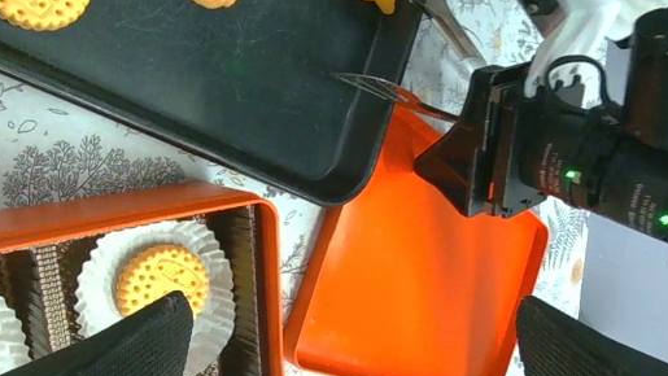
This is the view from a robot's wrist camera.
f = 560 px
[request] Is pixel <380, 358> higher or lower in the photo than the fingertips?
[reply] Lower
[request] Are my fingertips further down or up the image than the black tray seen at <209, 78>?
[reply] Down
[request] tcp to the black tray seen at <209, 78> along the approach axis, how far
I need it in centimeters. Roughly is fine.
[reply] 18 cm
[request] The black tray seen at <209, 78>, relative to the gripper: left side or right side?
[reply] Left
